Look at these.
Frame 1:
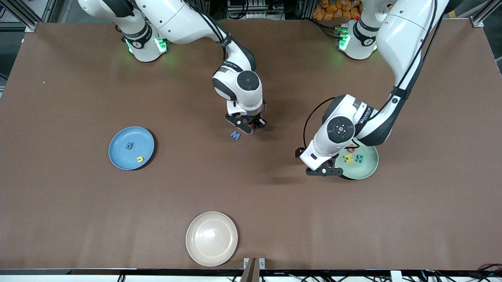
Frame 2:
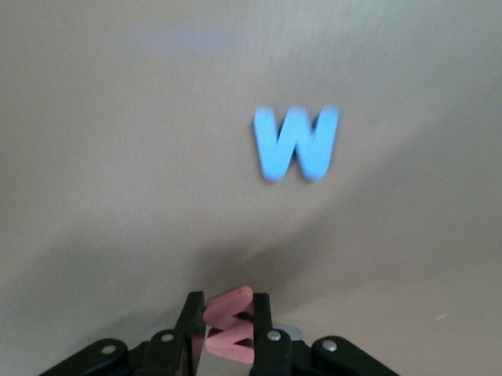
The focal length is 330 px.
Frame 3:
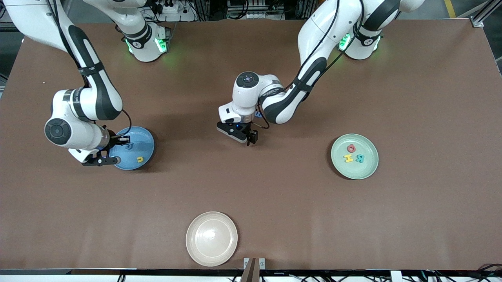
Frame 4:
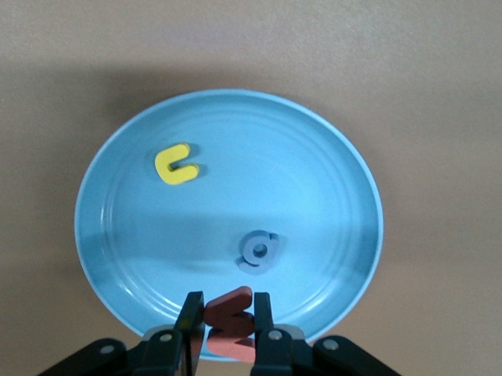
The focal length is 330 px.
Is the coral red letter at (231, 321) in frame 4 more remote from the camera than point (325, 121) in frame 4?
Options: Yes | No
No
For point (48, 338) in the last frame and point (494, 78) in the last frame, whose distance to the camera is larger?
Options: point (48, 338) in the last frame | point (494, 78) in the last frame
point (48, 338) in the last frame
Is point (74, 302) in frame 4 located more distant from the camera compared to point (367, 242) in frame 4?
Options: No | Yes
Yes
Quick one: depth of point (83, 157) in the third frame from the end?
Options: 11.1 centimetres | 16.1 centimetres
16.1 centimetres
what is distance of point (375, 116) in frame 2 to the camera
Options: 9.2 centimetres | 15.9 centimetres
15.9 centimetres
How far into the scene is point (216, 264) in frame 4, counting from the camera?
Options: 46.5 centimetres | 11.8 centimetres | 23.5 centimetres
23.5 centimetres
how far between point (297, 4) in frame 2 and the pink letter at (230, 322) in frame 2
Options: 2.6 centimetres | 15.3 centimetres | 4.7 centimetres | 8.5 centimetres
15.3 centimetres
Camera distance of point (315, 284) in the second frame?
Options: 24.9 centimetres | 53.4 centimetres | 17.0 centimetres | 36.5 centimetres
17.0 centimetres
